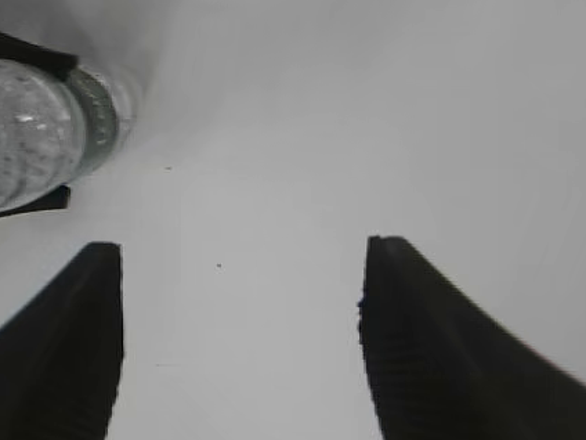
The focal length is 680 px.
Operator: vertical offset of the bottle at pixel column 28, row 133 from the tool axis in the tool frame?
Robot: The gripper should go 1.1 in down.
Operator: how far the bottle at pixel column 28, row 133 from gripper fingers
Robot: 6.3 in in a straight line.
